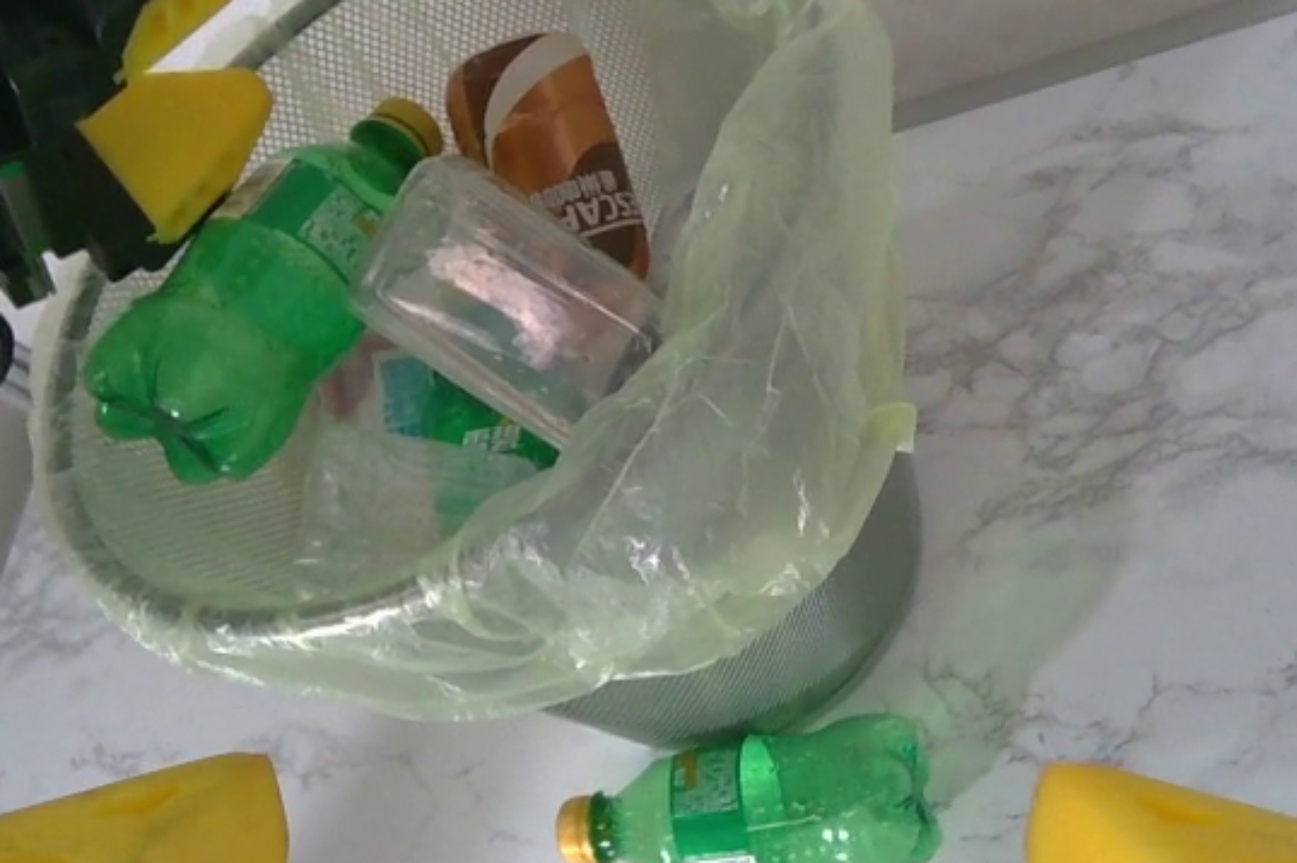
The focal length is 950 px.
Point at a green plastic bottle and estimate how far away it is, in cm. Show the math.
Pixel: (760, 811)
Endpoints: (562, 853), (925, 786)
Span in the image = sqrt((925 - 562)**2 + (853 - 786)**2) = 369 px
Real span ~ 15.8 cm
Depth = focal length * real span / span in the image = 950 * 15.8 / 369 = 40.7 cm
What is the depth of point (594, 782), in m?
0.468
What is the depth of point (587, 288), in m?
0.299
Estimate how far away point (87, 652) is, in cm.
65.8
